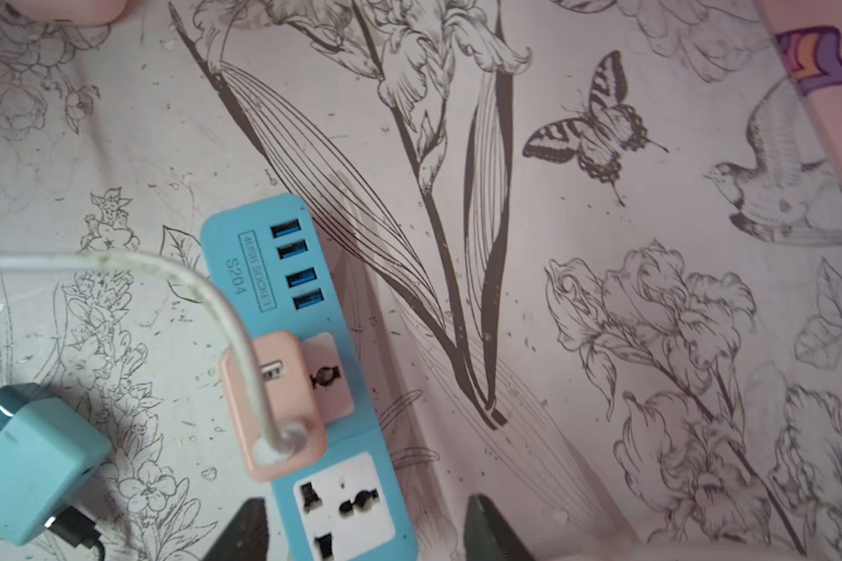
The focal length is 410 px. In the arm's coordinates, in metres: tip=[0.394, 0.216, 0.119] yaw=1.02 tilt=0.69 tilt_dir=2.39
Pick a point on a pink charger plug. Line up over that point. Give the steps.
Pink charger plug: pixel (289, 381)
Where the gripper would land: (338, 460)
Gap right in the picture ~ -0.020 m
Gap up in the picture ~ 0.030 m
Picture right, in the arm's axes = (cos(yaw), sin(yaw)) = (cos(1.02), sin(1.02)) = (0.523, 0.852)
Picture up, in the arm's axes = (-sin(yaw), cos(yaw)) = (-0.852, 0.523)
Move = gap right * picture right + gap up * picture up = -0.020 * (0.523, 0.852) + 0.030 * (-0.852, 0.523) = (-0.036, -0.001) m
New position = tip + move = (0.394, 0.216) + (-0.036, -0.001) = (0.358, 0.215) m
Distance to move = sqrt((-0.036)**2 + (-0.001)**2) = 0.036 m
Lined up to begin with (within 0.02 m)? 0.036 >= 0.02, so no
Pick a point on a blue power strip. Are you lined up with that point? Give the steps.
Blue power strip: pixel (261, 244)
Where the gripper would land: (338, 460)
Gap right in the picture ~ -0.035 m
Gap up in the picture ~ 0.084 m
Picture right, in the arm's axes = (cos(yaw), sin(yaw)) = (cos(1.02), sin(1.02)) = (0.523, 0.852)
Picture up, in the arm's axes = (-sin(yaw), cos(yaw)) = (-0.852, 0.523)
Move = gap right * picture right + gap up * picture up = -0.035 * (0.523, 0.852) + 0.084 * (-0.852, 0.523) = (-0.090, 0.014) m
New position = tip + move = (0.394, 0.216) + (-0.090, 0.014) = (0.304, 0.230) m
Distance to move = sqrt((-0.090)**2 + 0.014**2) = 0.091 m
Lined up (within 0.02 m)? 0.091 >= 0.02, so no
